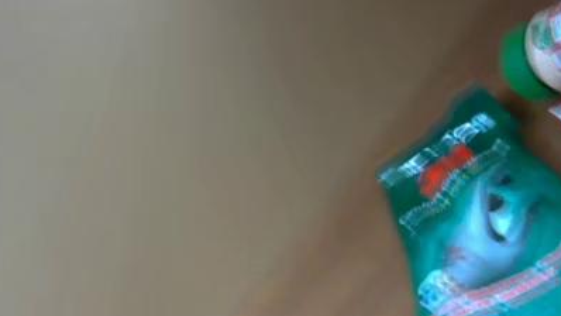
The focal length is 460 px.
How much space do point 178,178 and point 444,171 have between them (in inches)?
12.76

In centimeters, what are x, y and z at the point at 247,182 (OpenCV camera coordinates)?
(-4.6, 3.4, 62.4)

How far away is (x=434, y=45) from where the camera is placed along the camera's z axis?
67.4cm

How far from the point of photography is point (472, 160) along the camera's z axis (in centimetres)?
42.0

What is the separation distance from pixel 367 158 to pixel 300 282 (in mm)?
196

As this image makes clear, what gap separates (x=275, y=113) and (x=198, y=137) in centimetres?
10.9

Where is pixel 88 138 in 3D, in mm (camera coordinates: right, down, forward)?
(-248, -25, 563)

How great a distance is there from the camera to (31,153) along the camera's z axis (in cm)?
54.6

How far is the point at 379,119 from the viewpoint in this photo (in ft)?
2.177

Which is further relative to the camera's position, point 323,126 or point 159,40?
point 323,126

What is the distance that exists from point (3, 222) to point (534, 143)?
0.587 metres

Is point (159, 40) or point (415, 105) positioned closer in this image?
point (159, 40)

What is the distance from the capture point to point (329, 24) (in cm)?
63.2

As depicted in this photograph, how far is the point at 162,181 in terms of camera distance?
0.594m

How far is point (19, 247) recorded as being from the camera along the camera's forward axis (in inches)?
21.75

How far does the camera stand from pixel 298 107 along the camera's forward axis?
0.632 meters

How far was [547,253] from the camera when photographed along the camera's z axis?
30.5 centimetres

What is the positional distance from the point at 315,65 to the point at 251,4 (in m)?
0.115

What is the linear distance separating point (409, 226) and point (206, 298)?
1.049ft

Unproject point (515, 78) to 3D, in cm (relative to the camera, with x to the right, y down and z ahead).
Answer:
(19.4, -6.6, 41.9)
